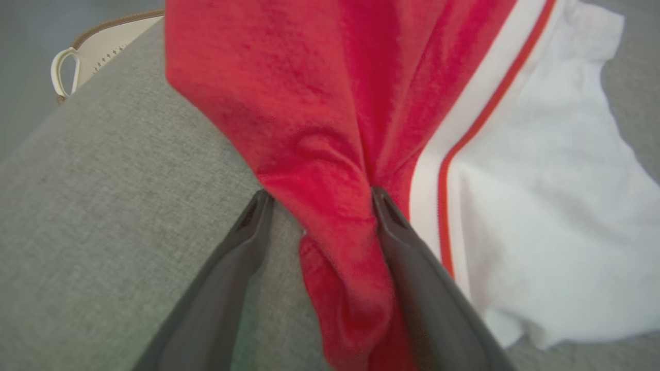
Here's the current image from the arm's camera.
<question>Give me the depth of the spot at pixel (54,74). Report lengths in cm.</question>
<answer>It's 40.2 cm away.</answer>
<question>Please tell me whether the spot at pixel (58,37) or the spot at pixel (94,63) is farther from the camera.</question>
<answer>The spot at pixel (58,37) is deeper.</answer>
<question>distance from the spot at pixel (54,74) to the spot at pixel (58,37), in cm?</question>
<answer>40.6 cm</answer>
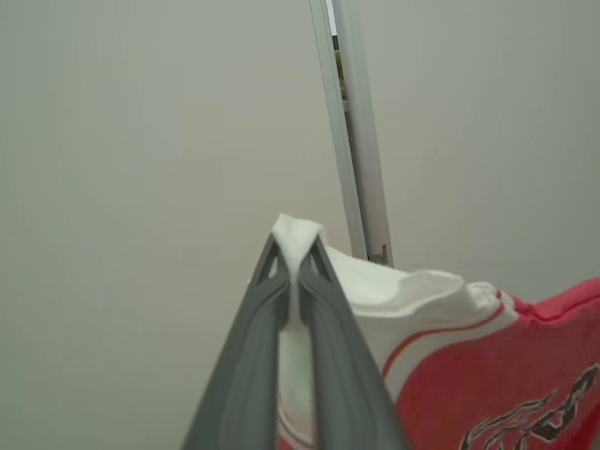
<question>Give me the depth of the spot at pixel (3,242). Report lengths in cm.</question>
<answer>It's 40.5 cm away.</answer>
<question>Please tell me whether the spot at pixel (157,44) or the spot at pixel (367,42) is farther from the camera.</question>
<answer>The spot at pixel (367,42) is deeper.</answer>
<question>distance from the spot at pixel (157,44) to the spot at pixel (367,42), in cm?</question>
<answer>34.0 cm</answer>
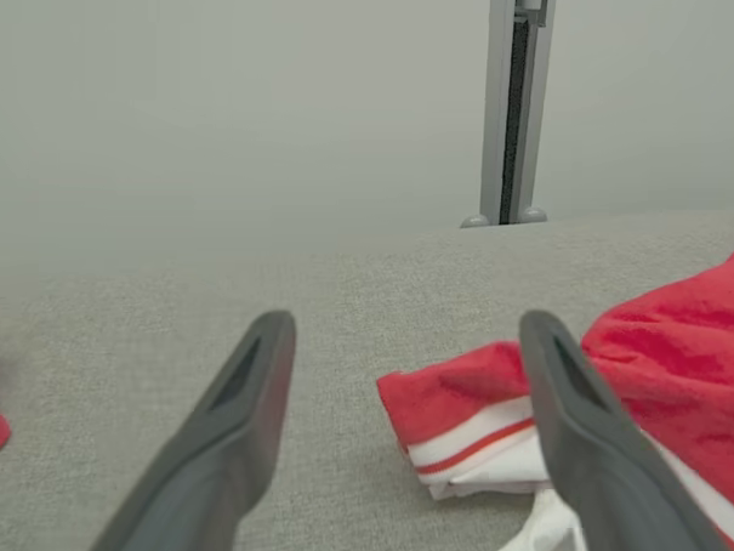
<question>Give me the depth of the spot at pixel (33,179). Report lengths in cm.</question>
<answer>It's 75.2 cm away.</answer>
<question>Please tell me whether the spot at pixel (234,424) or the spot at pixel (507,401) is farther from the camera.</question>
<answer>The spot at pixel (507,401) is deeper.</answer>
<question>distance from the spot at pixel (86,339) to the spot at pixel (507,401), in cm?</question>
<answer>25.4 cm</answer>
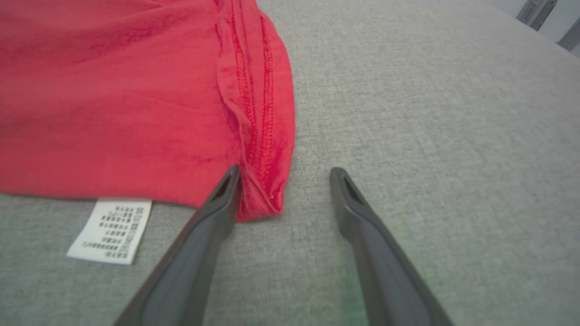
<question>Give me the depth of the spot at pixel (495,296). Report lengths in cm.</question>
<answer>It's 7.8 cm away.</answer>
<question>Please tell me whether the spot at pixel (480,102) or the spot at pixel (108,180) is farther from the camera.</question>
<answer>The spot at pixel (480,102) is deeper.</answer>
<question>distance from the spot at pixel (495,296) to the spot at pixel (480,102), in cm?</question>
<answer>10.9 cm</answer>
